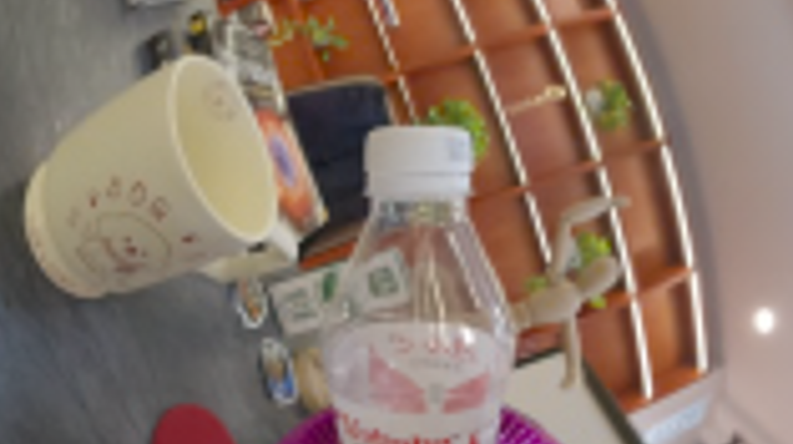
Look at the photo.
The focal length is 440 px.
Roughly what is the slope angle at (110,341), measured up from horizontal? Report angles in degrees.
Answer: 0
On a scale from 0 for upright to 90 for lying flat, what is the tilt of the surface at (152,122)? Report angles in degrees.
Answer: 1
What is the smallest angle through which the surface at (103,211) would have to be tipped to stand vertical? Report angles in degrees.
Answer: 2
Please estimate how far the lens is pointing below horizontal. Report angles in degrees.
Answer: 8
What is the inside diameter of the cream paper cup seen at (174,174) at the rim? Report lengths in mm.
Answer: 84
